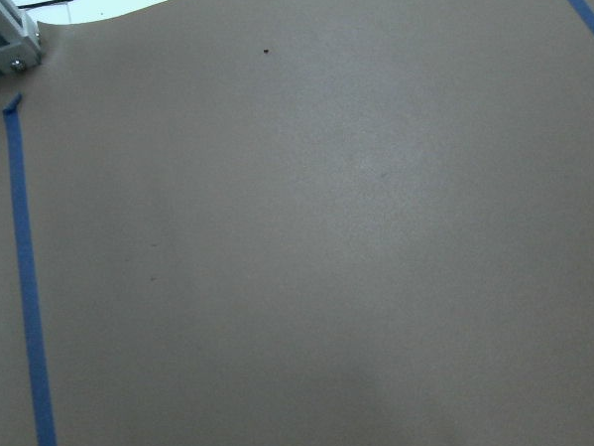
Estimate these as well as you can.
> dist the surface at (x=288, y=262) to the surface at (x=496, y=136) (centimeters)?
Somewhere around 15.2 cm.
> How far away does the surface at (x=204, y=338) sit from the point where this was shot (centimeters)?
I'd estimate 25.5 cm.
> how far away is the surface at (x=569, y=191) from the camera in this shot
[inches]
I'd say 10.6 in.
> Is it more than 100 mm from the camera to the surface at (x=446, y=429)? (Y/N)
Y
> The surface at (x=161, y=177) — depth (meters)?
I'd say 0.297 m.
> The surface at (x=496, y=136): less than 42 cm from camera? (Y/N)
Y
